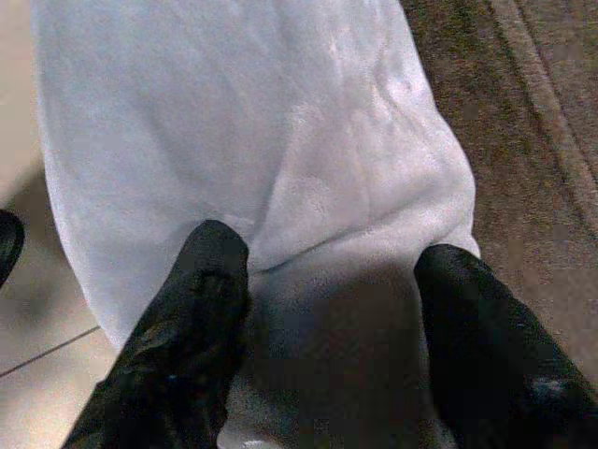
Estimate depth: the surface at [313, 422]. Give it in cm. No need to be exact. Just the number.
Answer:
8
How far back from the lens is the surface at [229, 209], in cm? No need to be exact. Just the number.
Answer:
9
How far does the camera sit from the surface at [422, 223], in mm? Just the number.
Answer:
96
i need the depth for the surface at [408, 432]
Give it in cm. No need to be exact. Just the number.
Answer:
8
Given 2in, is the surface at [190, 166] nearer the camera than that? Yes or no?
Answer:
No.
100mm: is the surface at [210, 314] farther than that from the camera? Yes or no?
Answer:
No.
